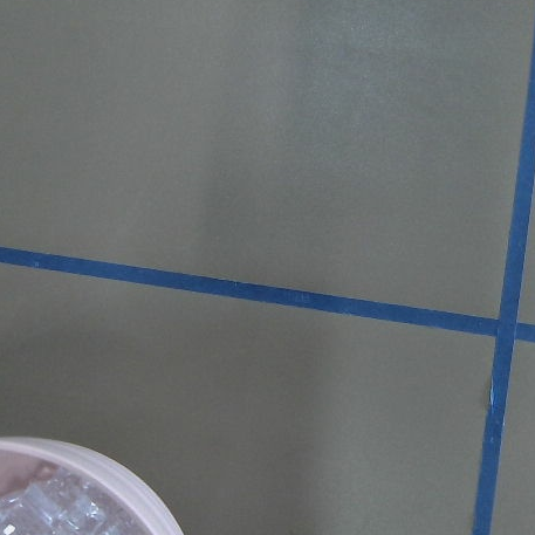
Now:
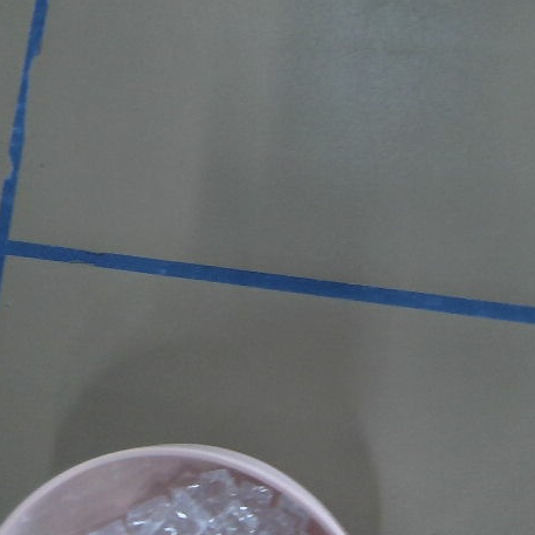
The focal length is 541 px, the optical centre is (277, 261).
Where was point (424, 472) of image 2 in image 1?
[287, 468]
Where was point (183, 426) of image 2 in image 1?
[51, 420]
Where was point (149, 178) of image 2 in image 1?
[26, 170]
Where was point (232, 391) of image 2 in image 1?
[101, 386]
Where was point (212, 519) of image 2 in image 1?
[62, 514]
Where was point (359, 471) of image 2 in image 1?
[224, 467]
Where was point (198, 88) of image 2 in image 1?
[79, 80]
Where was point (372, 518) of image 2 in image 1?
[235, 514]
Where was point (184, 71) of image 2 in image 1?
[65, 64]
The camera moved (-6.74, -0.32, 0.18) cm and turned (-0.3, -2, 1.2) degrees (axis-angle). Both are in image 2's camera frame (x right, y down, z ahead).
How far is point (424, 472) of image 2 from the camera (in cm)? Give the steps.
In image 1: (287, 468)
Lens distortion: small
With the camera's turn undone = (287, 468) rotated by (0.3, 2, -1.2) degrees = (310, 465)
Shift in x = 310 - 424 = -114 px
Pixels from centre = 310 - 277 = 33 px
Depth = (focal length * move right - pixels from centre * move ahead) / shift = (541 * (-6.74) - 33 * 0.18) / (-114) = (-3646.34 - 5.94) / (-114) = -3652.28 / (-114) = 32.0 cm
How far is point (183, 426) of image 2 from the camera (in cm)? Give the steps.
In image 1: (51, 420)
Lens distortion: small
With the camera's turn undone = (51, 420) rotated by (0.3, 2, -1.2) degrees = (76, 419)
Shift in x = 76 - 183 = -107 px
Pixels from centre = 76 - 277 = -201 px
Depth = (focal length * move right - pixels from centre * move ahead) / shift = (541 * (-6.74) - (-201) * 0.18) / (-107) = (-3646.34 - (-36.18)) / (-107) = -3610.16 / (-107) = 33.7 cm
